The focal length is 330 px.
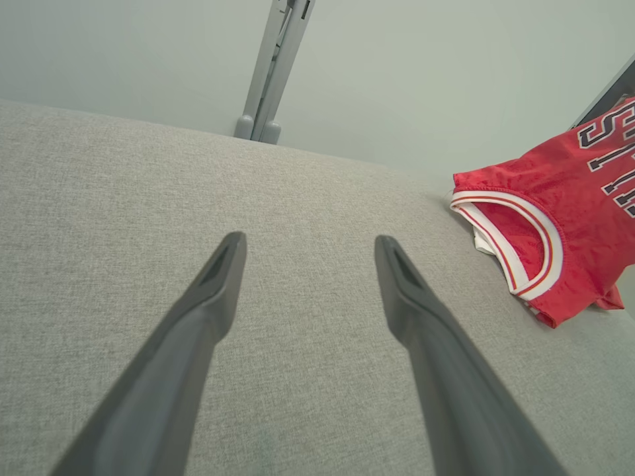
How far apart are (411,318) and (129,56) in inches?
28.16

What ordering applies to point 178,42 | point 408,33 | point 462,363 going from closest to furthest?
point 462,363 → point 178,42 → point 408,33

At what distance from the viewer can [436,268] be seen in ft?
1.09

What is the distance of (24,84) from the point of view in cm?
53.4

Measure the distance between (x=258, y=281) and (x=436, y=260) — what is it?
0.20m

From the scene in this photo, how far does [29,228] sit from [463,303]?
35.0 cm

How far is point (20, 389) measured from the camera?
136 millimetres

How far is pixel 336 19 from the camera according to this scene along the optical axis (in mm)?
653

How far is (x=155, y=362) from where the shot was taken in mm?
62

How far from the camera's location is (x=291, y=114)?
2.549ft

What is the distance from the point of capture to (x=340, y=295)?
0.25 meters

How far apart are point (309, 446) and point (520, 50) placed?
41.42 inches

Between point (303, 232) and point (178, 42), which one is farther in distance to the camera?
point (178, 42)

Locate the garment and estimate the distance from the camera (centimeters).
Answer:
(578, 205), 37.5 centimeters

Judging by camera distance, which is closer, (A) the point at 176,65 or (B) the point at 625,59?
(A) the point at 176,65

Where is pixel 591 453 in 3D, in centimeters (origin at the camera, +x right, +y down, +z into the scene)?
(22.4, 17.7, 26.4)

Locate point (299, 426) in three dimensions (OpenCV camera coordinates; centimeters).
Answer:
(-0.9, 10.3, 17.8)

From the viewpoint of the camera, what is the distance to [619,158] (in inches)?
13.75
